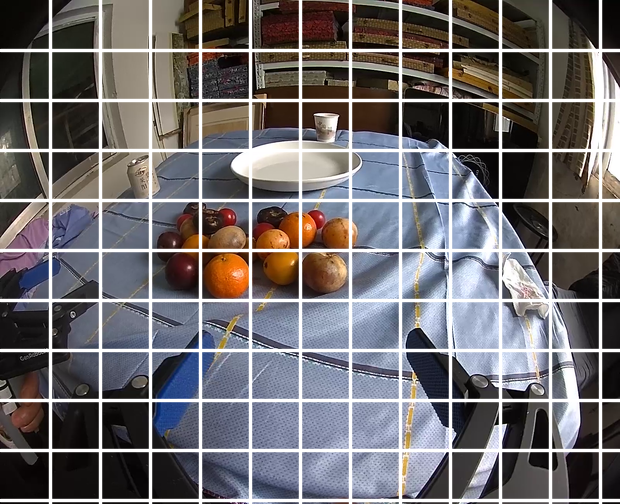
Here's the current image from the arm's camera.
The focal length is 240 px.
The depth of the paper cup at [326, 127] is 60 centimetres.
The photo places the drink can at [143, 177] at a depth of 39 centimetres.
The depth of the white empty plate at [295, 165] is 49 centimetres.
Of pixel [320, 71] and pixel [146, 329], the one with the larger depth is pixel [320, 71].
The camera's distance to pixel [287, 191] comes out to 38 centimetres.
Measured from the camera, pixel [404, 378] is 17 centimetres away.
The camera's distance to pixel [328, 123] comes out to 59 centimetres.
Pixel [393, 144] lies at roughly 65 centimetres from the camera.
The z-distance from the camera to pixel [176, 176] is 50 centimetres.
